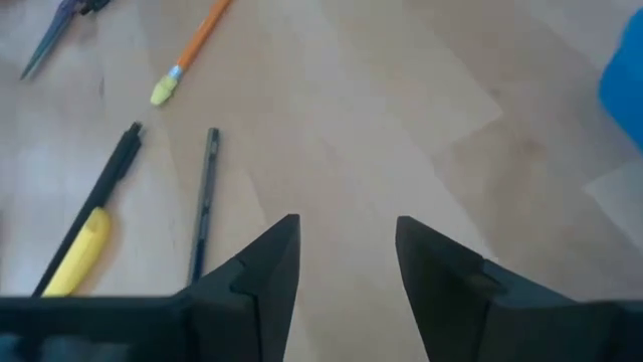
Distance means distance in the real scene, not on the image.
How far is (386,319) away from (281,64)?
0.564 ft

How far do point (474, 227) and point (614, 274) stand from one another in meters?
0.052

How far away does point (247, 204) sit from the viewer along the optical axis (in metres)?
0.186

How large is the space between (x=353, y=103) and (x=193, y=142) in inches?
4.33

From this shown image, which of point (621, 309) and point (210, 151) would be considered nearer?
point (621, 309)

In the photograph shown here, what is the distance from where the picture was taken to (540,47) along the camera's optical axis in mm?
173

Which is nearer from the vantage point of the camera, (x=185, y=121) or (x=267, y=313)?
(x=267, y=313)

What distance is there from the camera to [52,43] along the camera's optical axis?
326 mm

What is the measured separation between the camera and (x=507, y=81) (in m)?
0.171

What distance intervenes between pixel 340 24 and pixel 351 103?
0.067m

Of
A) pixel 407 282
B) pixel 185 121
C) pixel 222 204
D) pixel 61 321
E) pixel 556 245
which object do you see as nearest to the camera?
pixel 61 321

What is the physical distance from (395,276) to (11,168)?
31.6 centimetres

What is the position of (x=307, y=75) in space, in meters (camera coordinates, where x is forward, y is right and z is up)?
(0.212, -0.008, 0.068)

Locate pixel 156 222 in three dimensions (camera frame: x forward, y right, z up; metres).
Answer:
(0.200, -0.102, -0.027)

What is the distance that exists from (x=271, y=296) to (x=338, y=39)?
0.193 meters

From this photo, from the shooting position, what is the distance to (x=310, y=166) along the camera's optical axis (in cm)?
18.4

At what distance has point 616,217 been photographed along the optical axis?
0.133m

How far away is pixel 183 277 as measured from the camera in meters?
0.178

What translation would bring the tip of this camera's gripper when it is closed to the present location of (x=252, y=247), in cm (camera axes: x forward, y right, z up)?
(-3.1, -2.7, 0.2)

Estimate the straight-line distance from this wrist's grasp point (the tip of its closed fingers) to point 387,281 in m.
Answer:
0.051

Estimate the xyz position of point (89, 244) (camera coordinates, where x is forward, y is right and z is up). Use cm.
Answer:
(19.9, -14.3, -4.0)

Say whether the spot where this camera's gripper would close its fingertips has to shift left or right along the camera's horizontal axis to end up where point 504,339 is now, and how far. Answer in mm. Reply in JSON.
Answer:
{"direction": "right", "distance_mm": 20}

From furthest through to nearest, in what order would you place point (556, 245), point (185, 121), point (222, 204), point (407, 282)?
point (185, 121), point (222, 204), point (556, 245), point (407, 282)

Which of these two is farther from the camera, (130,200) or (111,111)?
(111,111)

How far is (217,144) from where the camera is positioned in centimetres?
21.0

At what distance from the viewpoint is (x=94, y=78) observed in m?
0.281

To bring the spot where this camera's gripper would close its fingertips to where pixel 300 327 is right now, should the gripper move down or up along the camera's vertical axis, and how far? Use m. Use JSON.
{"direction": "down", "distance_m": 0.049}
